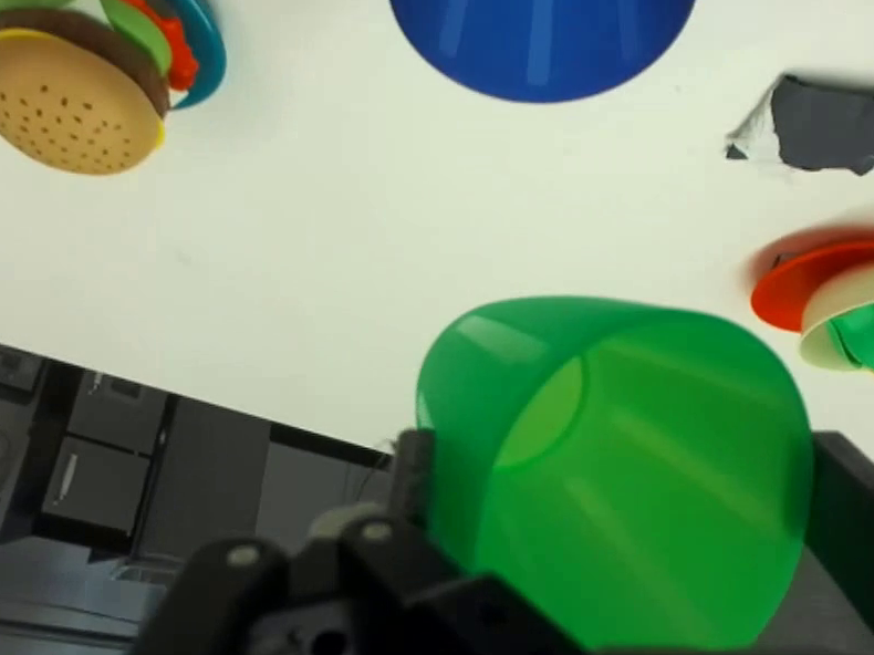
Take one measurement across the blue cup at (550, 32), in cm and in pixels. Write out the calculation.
Actual size ≈ 7.6 cm
Opposite edges: (404, 32), (678, 32)
Apparent size = 678 - 404 = 274 px
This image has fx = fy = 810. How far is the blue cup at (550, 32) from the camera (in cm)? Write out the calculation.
Distance from the camera = focal length · actual size / apparent size = 810 · 7.6 / 274 = 22.5 cm
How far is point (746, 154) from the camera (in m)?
0.372
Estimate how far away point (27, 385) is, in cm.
236.6
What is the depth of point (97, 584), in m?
2.833
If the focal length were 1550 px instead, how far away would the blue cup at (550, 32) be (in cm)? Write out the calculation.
Distance from the camera = focal length · actual size / apparent size = 1550 · 7.6 / 274 = 43.0 cm
